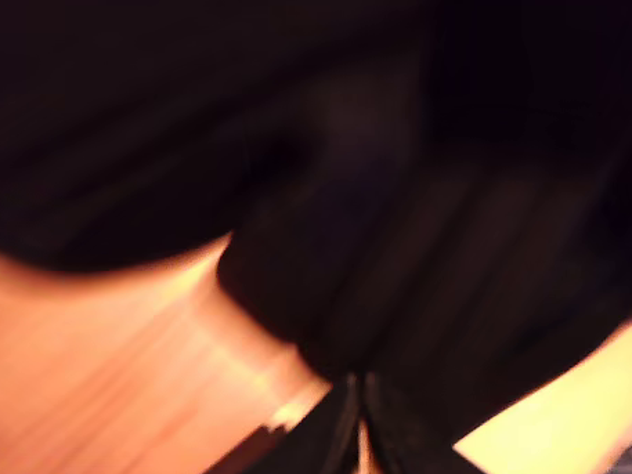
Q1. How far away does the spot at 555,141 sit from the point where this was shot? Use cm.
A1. Roughly 22.9 centimeters

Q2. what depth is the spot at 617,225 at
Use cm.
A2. Roughly 22.5 centimeters

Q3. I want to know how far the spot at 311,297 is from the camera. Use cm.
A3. Roughly 20.6 centimeters

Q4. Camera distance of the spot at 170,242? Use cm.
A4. Roughly 20.5 centimeters

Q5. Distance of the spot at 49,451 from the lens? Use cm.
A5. Roughly 18.7 centimeters

